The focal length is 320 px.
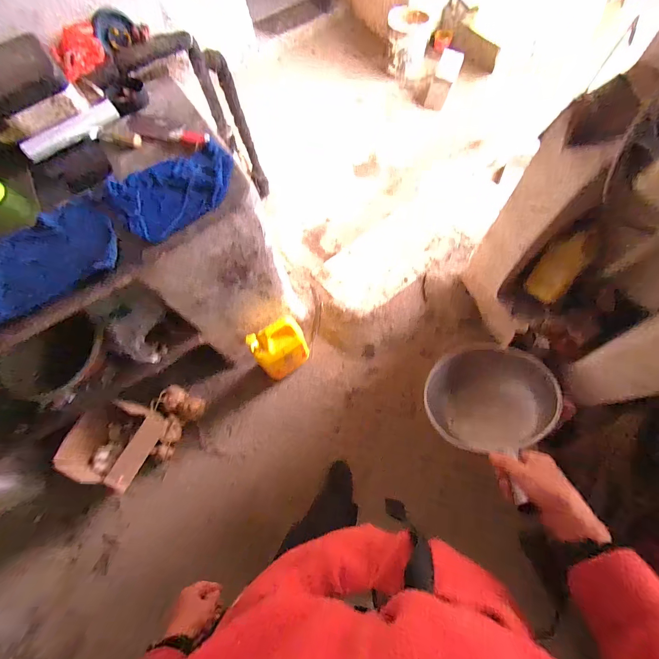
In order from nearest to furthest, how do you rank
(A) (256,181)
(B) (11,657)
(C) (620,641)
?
(C) (620,641)
(B) (11,657)
(A) (256,181)

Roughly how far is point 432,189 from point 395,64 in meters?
0.929

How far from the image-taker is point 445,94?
1.850m

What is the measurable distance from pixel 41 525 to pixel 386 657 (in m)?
1.630

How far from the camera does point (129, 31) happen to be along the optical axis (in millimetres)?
852

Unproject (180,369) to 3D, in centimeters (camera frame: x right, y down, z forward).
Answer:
(-56.1, 15.0, 122.6)

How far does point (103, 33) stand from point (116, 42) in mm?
29

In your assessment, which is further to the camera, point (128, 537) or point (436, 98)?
point (436, 98)

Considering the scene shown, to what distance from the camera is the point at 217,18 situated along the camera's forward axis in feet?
6.198

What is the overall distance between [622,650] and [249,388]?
117.8 cm

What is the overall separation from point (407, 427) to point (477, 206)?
1052 millimetres

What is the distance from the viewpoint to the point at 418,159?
1861 mm

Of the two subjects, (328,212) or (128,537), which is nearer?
(128,537)

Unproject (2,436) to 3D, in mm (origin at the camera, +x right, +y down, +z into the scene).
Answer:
(-973, 317, 967)

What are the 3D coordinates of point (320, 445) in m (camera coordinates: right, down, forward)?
(-0.035, 0.447, 1.252)

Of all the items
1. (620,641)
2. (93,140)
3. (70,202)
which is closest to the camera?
(620,641)

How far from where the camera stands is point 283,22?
2004 mm

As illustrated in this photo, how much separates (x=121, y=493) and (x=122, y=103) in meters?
1.215

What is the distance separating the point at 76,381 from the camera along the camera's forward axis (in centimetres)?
97.2

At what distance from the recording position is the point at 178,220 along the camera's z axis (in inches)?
29.23

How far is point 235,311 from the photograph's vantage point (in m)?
1.074

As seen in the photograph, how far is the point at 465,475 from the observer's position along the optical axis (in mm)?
1034

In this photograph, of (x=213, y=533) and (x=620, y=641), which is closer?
(x=620, y=641)
